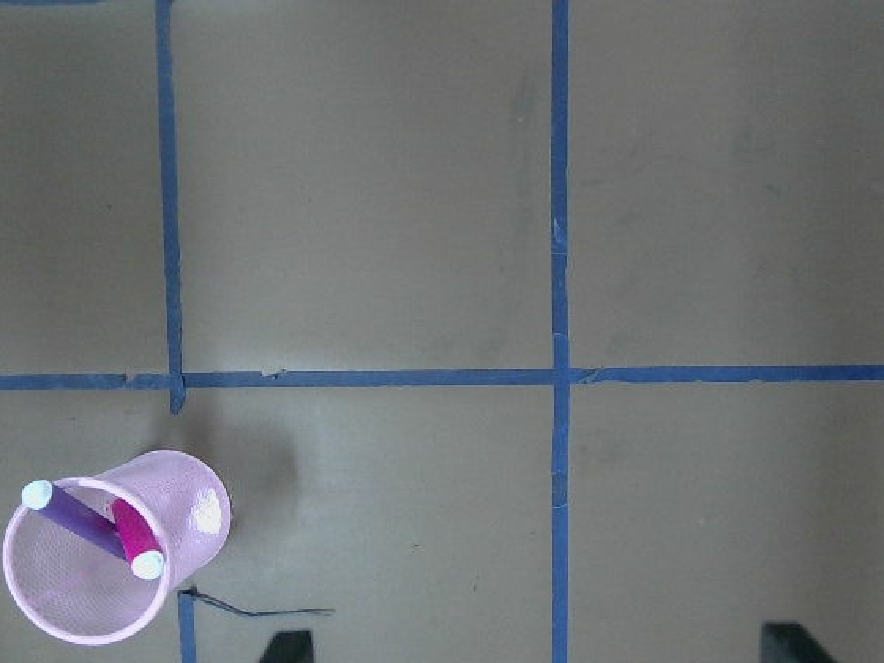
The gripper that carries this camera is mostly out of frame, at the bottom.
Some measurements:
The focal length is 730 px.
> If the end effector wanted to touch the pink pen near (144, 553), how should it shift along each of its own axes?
left 18.6 cm, down 5.7 cm, forward 21.5 cm
